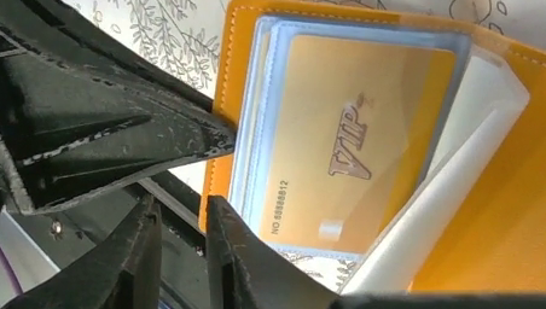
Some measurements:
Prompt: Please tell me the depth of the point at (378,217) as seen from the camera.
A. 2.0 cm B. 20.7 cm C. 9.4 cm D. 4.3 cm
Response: B

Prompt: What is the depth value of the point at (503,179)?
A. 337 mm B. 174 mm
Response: B

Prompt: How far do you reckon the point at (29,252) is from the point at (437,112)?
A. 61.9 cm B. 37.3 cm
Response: B

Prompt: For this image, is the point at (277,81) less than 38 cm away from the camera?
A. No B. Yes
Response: B

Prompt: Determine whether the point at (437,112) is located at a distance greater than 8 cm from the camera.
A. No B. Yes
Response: B

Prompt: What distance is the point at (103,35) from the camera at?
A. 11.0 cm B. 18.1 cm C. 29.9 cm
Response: B

